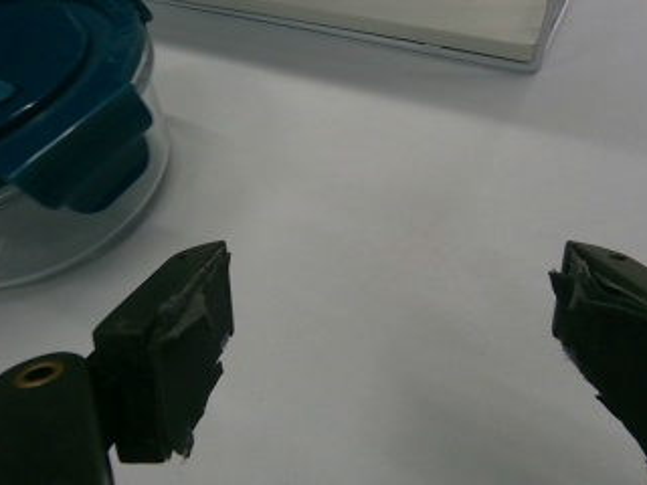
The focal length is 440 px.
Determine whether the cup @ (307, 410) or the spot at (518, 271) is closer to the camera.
No cup in this image
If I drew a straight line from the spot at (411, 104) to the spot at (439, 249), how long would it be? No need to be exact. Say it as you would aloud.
Ninety-one millimetres
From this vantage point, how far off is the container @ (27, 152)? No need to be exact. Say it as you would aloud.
One hundred thirty-nine millimetres
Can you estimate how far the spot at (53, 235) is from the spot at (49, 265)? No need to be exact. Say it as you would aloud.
Fourteen millimetres
